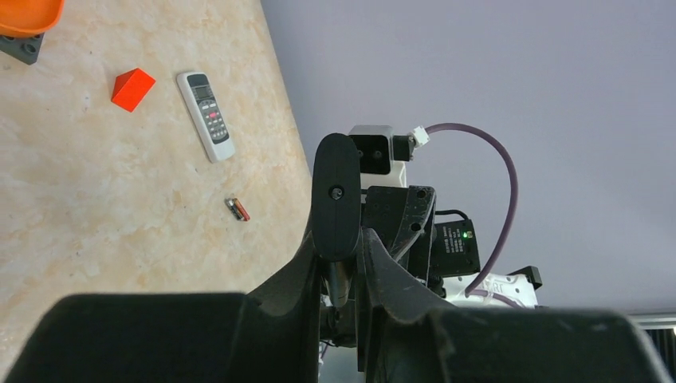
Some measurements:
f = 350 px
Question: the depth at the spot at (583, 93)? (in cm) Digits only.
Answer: 70.0

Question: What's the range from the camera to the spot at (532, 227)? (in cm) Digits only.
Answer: 80.5

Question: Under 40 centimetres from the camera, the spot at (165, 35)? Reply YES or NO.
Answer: NO

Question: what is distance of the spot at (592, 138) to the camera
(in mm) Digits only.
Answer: 717

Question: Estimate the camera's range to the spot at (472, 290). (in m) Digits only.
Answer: 0.441

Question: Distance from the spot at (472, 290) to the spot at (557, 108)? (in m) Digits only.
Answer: 0.501

